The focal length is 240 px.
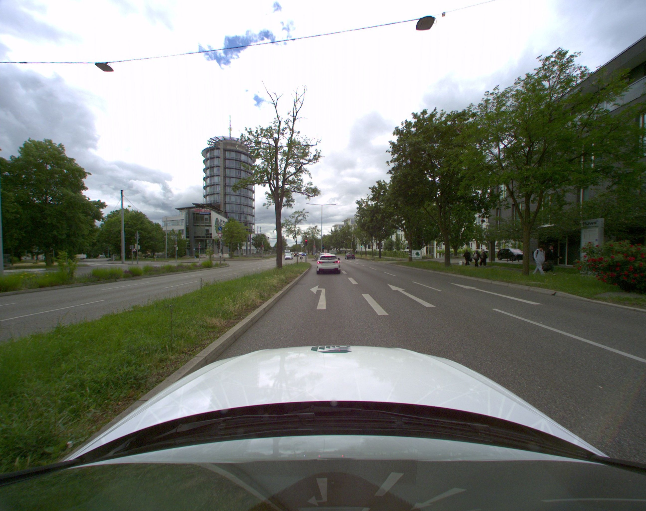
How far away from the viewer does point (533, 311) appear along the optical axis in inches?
233

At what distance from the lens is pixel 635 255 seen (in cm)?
724

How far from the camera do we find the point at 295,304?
7328 millimetres

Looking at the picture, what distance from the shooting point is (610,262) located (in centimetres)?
730

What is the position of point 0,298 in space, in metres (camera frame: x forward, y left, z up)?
(10.10, 13.65, -1.82)

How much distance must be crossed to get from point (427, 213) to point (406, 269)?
8.61 metres

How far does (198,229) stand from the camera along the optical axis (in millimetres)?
75077

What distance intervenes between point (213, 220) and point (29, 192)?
51656mm

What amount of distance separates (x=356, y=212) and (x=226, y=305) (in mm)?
38202

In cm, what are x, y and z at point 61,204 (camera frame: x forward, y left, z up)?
(2711, 2983, 552)

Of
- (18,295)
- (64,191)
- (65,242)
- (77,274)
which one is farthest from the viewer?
(65,242)

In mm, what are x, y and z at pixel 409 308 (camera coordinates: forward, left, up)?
(6500, -2216, -1450)

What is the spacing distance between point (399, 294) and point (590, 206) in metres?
15.4

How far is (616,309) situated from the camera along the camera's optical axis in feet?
19.6

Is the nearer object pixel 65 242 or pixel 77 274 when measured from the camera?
pixel 77 274

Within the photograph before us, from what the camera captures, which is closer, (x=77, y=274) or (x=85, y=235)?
(x=77, y=274)

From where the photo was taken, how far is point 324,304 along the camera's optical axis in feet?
23.7

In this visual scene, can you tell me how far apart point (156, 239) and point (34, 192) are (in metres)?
35.0

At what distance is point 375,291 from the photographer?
944 cm

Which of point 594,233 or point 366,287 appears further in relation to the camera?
point 594,233

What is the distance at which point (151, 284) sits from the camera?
1405 cm

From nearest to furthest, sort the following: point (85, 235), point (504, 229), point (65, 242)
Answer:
point (504, 229) < point (65, 242) < point (85, 235)

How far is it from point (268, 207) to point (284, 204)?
1281 millimetres
